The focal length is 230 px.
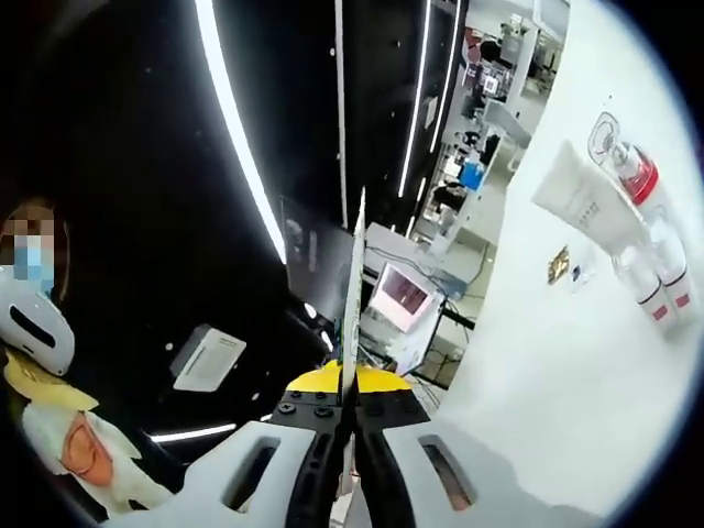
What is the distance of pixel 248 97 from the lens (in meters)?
1.62

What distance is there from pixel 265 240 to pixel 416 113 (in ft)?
13.32

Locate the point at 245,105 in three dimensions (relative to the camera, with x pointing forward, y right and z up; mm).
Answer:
(1655, -967, 1503)

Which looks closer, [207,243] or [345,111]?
[207,243]

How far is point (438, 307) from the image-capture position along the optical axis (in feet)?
2.41

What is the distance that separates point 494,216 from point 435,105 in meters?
3.95

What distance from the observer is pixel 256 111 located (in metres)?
1.80

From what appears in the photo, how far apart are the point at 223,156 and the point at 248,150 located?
36.0cm

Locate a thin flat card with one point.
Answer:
[353,286]

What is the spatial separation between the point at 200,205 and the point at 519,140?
3017mm

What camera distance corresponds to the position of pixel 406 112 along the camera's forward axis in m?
3.94

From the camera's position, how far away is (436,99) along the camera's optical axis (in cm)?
437.5

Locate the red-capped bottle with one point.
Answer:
(638, 176)

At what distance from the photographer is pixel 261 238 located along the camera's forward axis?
273.5cm

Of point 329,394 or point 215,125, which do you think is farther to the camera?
point 215,125

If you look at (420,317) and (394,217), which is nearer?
(420,317)

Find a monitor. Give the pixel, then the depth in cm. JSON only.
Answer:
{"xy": [398, 295], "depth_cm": 89.0}

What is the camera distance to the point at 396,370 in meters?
0.84

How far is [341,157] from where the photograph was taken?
3094mm

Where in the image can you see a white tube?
(585, 198)

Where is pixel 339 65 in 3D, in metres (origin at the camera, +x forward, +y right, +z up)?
(2.005, -0.111, 2.360)
